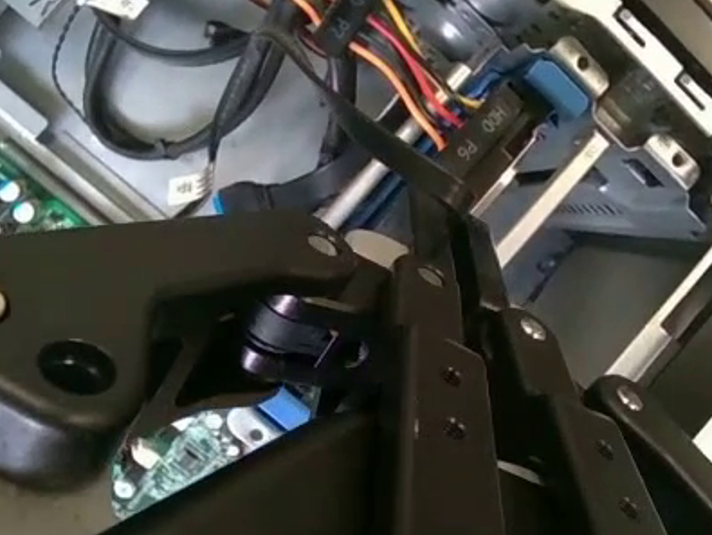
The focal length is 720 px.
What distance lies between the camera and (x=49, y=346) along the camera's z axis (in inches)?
2.79

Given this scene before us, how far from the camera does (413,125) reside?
0.184 metres

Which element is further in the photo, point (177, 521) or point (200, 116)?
point (200, 116)

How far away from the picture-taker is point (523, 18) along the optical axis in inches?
8.13

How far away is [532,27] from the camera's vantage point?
20.4 cm

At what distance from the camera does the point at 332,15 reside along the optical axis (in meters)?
0.175

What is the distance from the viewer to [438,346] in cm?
9.7

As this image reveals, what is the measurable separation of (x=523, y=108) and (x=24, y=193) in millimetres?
218

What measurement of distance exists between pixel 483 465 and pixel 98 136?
0.278 m

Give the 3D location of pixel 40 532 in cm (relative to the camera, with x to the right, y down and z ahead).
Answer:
(-2.8, 2.4, 6.6)

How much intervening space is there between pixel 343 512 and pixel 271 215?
50 millimetres

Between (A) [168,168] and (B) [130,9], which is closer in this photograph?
(B) [130,9]

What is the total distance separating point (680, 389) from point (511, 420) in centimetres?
8.8

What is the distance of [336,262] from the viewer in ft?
0.359

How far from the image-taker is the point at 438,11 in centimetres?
25.9

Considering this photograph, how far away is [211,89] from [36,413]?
276 mm

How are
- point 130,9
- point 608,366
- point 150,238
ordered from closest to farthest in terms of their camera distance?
point 150,238, point 608,366, point 130,9

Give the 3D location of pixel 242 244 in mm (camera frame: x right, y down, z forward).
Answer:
(-16, -3, 101)

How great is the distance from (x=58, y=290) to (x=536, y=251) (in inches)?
11.28

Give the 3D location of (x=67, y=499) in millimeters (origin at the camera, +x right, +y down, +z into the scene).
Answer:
(-27, 22, 69)

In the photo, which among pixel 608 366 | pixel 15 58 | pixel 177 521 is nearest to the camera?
pixel 177 521

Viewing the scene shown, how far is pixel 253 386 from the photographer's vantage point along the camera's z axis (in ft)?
0.373

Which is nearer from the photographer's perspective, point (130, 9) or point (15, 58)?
point (130, 9)
